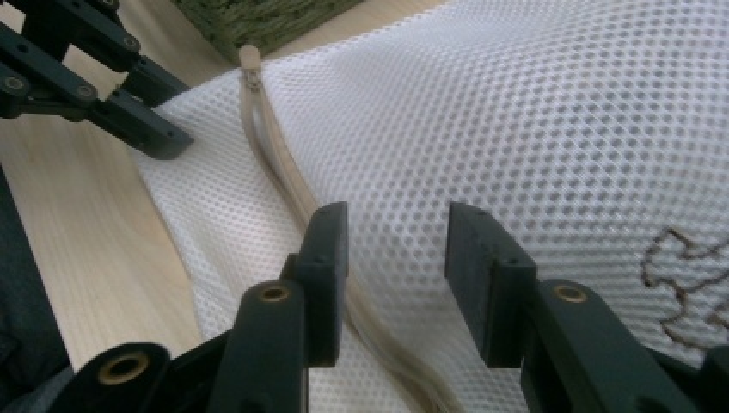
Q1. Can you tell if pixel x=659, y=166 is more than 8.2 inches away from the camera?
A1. No.

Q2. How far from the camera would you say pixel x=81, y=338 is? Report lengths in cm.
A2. 18.6

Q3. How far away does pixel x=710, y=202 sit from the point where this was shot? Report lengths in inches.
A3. 3.6

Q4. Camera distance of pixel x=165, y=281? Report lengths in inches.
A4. 7.8

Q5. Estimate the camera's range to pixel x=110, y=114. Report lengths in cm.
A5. 17.0

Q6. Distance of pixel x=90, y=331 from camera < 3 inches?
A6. No.

